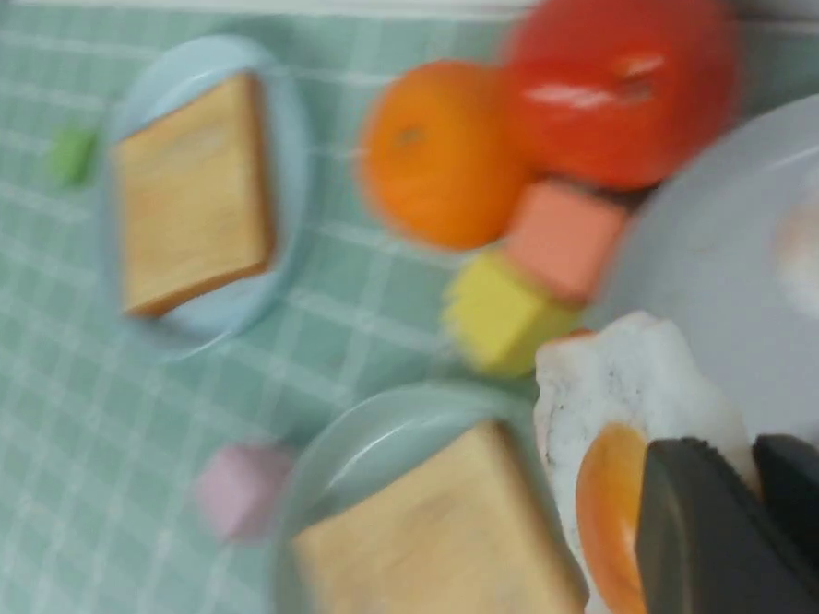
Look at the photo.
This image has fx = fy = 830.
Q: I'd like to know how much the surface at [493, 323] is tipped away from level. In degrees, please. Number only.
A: 5
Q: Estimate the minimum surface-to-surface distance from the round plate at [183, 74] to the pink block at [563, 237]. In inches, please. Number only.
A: 5.9
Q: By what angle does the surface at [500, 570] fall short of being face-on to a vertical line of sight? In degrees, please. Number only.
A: 7
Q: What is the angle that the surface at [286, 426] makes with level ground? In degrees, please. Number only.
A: 0
